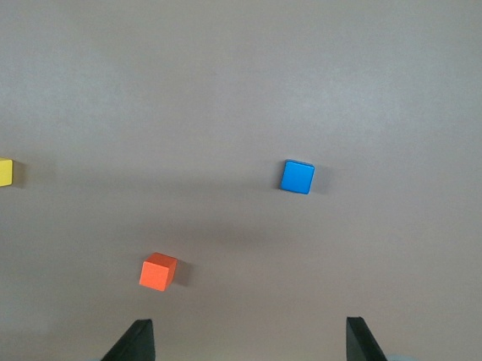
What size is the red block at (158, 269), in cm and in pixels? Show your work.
True size ≈ 6.7 cm
Edge pixels: (153, 288), (163, 254)
Size in pixels = √((163 − 153)² + (288 − 254)²) = 35 px
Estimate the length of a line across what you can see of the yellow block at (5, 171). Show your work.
True size ≈ 5.0 cm
Edge pixels: (5, 159), (5, 185)
Size in pixels = 185 − 159 = 26 px
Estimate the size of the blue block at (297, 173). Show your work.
True size ≈ 5.2 cm
Edge pixels: (294, 192), (300, 162)
Size in pixels = √((300 − 294)² + (192 − 162)²) = 31 px
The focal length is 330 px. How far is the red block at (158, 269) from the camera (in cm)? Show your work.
Depth = focal length × true size / size in pixels = 330 × 6.7 / 35 = 63.2 cm
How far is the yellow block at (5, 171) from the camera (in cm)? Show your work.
Depth = focal length × true size / size in pixels = 330 × 5.0 / 26 = 63.5 cm
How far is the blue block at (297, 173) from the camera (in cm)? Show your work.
Depth = focal length × true size / size in pixels = 330 × 5.2 / 31 = 55.4 cm
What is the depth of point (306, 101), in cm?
57.9
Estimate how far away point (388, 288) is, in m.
0.640
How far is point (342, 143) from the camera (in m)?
0.589
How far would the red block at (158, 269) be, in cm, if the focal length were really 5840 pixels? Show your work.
Depth = focal length × true size / size in pixels = 5840 × 6.7 / 35 = 1117.9 cm
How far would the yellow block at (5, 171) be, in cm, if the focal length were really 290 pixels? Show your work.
Depth = focal length × true size / size in pixels = 290 × 5.0 / 26 = 55.8 cm
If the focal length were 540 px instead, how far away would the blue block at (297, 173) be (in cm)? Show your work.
Depth = focal length × true size / size in pixels = 540 × 5.2 / 31 = 90.6 cm
